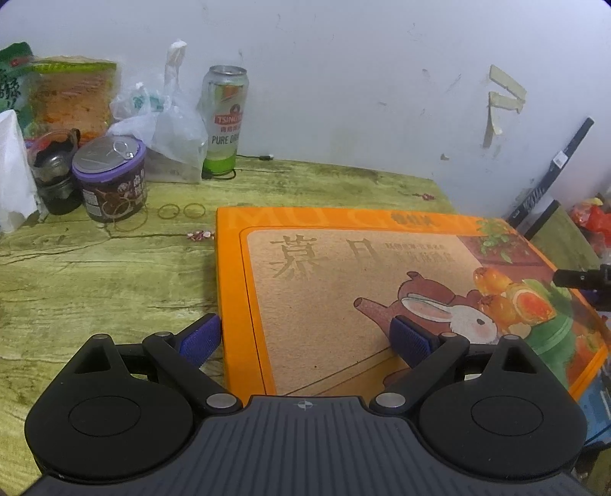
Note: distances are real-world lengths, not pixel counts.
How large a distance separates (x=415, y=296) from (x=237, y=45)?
391 millimetres

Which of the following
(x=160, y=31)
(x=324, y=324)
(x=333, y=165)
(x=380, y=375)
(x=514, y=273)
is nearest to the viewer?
(x=380, y=375)

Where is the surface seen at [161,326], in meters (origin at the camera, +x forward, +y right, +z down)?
(0.247, -0.139, 0.073)

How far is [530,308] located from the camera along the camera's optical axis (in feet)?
0.612

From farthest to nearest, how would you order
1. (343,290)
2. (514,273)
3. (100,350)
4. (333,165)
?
1. (333,165)
2. (514,273)
3. (343,290)
4. (100,350)

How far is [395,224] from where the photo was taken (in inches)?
9.77

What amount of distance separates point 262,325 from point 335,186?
14.79 inches

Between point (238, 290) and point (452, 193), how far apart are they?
0.700m

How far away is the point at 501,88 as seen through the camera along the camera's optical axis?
44.8 cm

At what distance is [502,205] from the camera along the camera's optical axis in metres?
0.783

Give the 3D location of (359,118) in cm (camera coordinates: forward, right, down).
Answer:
(46.7, 9.7, -23.7)

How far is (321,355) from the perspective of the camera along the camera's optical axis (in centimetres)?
14.0

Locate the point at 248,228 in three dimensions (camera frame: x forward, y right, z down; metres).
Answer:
(0.213, -0.043, -0.017)

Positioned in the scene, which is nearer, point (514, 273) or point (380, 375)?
point (380, 375)

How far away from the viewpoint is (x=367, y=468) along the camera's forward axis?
0.041 m

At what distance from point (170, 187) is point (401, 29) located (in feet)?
1.453

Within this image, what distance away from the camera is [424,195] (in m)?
0.561

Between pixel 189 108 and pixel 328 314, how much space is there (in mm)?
310

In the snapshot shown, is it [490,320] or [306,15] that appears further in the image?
[306,15]

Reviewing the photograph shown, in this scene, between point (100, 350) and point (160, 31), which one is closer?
point (100, 350)

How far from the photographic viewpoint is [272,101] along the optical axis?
0.408m

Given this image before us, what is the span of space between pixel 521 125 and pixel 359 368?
0.776 metres

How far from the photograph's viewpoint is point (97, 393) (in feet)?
0.173
